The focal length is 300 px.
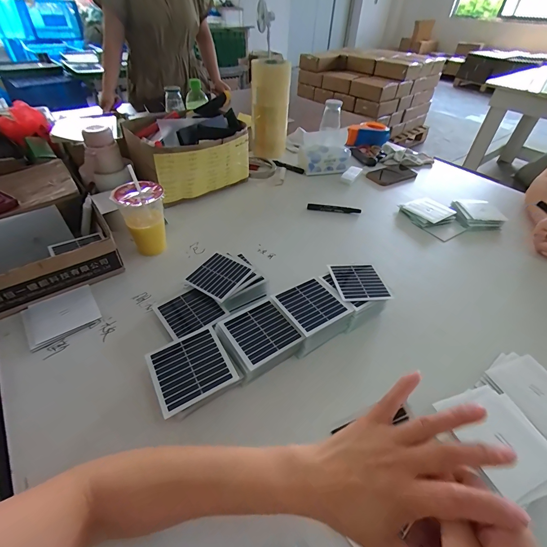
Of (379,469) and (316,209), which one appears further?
(316,209)

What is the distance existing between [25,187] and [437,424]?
829 millimetres

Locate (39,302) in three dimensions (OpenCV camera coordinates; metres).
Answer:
(-0.380, 0.047, 0.485)

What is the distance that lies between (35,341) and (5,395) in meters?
0.074

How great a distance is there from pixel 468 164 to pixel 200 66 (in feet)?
6.563

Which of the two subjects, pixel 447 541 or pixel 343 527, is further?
pixel 343 527

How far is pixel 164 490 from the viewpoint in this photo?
25.4cm

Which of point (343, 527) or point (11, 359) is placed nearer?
point (343, 527)

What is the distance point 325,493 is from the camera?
0.811 ft

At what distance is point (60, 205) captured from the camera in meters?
0.585

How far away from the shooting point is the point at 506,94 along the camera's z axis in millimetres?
1971

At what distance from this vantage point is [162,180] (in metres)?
0.663

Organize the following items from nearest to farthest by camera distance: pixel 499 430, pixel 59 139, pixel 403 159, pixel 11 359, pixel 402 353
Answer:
pixel 499 430 → pixel 11 359 → pixel 402 353 → pixel 59 139 → pixel 403 159

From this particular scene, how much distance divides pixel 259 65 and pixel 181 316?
71.4cm

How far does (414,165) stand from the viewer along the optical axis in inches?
37.07

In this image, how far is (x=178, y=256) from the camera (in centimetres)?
59.6

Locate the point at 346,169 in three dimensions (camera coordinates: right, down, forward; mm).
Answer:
(217, -309, 888)

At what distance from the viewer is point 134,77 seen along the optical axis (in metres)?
1.256

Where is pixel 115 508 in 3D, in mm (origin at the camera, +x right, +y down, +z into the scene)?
(-129, 191, 243)

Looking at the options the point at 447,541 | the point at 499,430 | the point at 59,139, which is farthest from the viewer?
the point at 59,139

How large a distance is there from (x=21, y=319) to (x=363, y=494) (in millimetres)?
529

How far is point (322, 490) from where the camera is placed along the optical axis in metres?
0.248

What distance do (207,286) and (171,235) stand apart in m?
0.223
